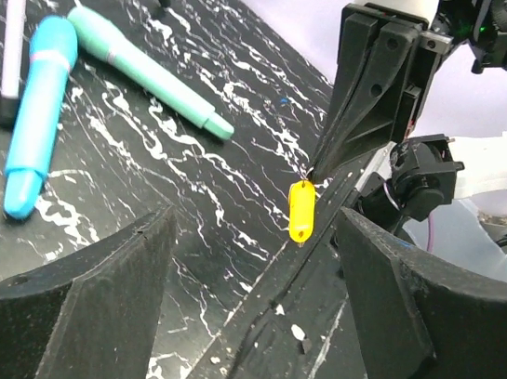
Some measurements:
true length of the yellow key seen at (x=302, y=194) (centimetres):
4.9
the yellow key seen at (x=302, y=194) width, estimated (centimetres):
1.9
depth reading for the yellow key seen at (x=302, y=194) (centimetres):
27.9
